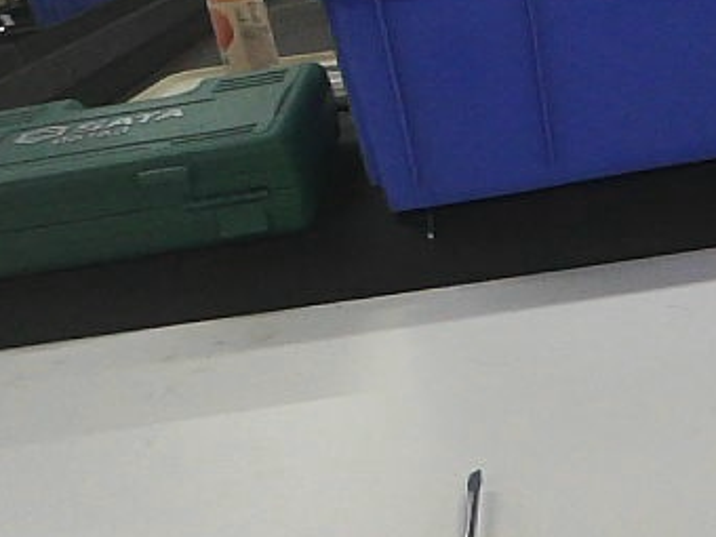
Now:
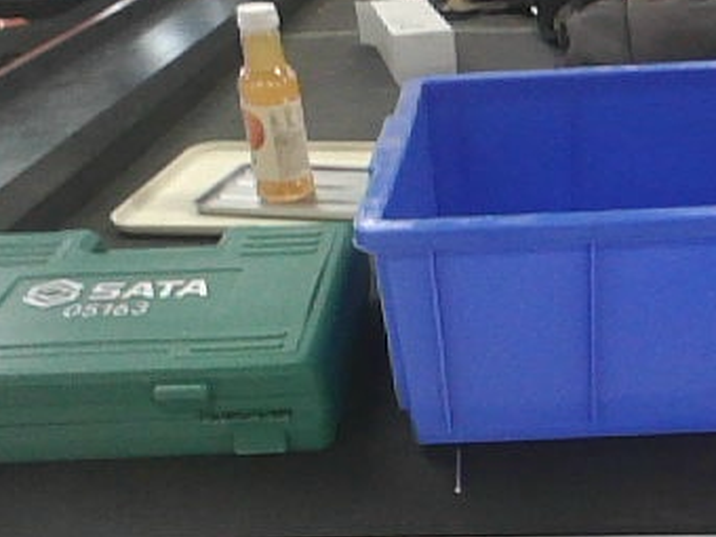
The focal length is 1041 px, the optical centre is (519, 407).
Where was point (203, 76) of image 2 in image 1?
[177, 34]
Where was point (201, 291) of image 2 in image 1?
[177, 114]
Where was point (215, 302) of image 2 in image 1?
[191, 117]
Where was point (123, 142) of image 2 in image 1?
[104, 79]
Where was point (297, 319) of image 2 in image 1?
[268, 113]
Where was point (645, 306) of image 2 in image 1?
[585, 34]
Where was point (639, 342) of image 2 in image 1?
[584, 74]
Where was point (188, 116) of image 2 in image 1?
[165, 64]
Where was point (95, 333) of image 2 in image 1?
[81, 147]
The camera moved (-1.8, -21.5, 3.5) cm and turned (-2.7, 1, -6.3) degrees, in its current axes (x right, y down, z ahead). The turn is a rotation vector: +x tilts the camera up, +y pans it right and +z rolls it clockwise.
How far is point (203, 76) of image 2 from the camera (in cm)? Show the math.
In image 1: (177, 34)
Lens distortion: small
With the camera's turn undone = (177, 34) rotated by (2.7, -1, 6.3) degrees = (197, -62)
Shift in y = -62 - 76 = -138 px
Pixels from centre = -62 - 407 = -469 px
Depth = (focal length * move down - pixels from centre * move ahead) / shift = (1041 * (-21.5) - (-469) * 3.5) / (-138) = (-22381.5 - (-1641.5)) / (-138) = -20740 / (-138) = 150.3 cm
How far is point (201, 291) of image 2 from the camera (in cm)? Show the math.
In image 1: (177, 114)
Lens distortion: small
With the camera's turn undone = (177, 114) rotated by (2.7, -1, 6.3) degrees = (189, 21)
Shift in y = 21 - 291 = -270 px
Pixels from centre = 21 - 407 = -386 px
Depth = (focal length * move down - pixels from centre * move ahead) / shift = (1041 * (-21.5) - (-386) * 3.5) / (-270) = (-22381.5 - (-1351)) / (-270) = -21030.5 / (-270) = 77.9 cm
